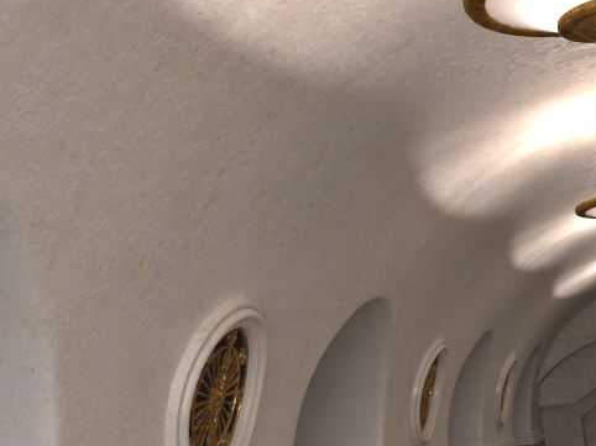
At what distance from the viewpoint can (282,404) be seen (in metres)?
7.67

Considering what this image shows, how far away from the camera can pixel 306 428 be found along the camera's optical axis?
10.7 m

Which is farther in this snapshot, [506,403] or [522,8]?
[506,403]

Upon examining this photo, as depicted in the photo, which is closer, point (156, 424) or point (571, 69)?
point (156, 424)

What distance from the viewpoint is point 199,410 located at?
6.30m

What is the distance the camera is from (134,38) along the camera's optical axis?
414 centimetres

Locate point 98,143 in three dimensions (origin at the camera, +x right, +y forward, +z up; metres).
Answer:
(-0.80, 4.39, 0.31)

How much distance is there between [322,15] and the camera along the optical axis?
4975 millimetres

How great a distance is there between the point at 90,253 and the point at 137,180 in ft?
1.24

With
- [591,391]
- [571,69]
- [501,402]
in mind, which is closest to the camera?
[571,69]

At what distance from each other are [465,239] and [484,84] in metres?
3.60

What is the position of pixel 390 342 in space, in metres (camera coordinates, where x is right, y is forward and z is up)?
(0.86, 10.15, -1.12)

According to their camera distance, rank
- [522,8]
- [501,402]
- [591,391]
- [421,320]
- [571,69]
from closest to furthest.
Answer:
[522,8] < [571,69] < [421,320] < [501,402] < [591,391]

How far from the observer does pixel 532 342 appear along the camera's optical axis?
19.3 metres

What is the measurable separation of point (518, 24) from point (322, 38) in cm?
141

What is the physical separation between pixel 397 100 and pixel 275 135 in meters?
1.06

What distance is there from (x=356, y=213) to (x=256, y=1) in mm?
3084

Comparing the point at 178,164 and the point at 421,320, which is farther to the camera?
the point at 421,320

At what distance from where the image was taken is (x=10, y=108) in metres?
3.82

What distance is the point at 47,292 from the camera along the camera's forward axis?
4.55 m

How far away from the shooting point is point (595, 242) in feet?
49.3

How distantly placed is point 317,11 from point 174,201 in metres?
1.11

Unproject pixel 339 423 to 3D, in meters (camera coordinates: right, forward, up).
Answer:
(0.40, 10.62, -1.96)
